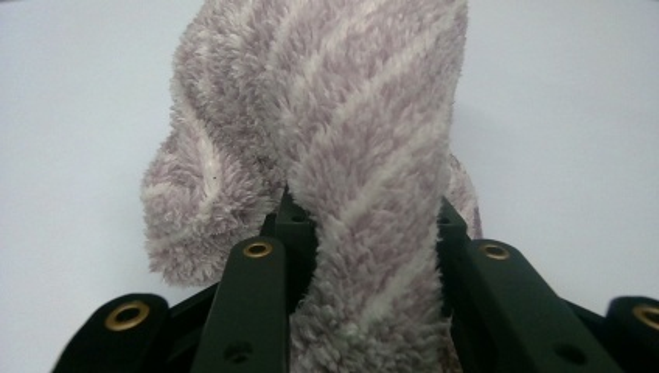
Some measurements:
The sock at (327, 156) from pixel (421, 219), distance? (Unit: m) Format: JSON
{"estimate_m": 0.025}
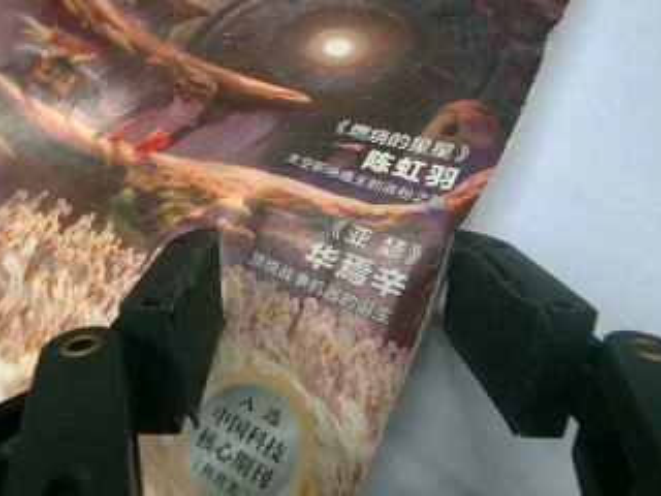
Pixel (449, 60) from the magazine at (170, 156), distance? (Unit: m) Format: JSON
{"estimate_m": 0.082}
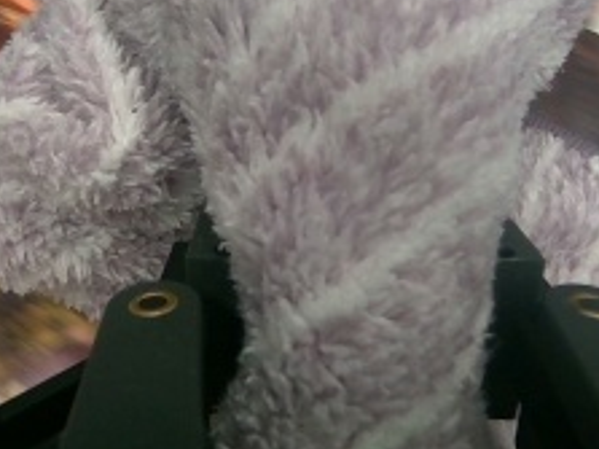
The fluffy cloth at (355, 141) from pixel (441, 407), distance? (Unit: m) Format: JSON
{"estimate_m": 0.031}
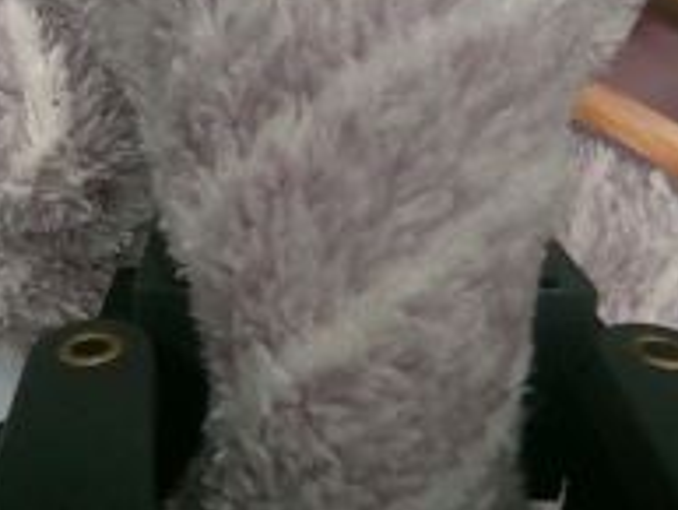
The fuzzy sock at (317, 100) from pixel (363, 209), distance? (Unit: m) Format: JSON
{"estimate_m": 0.010}
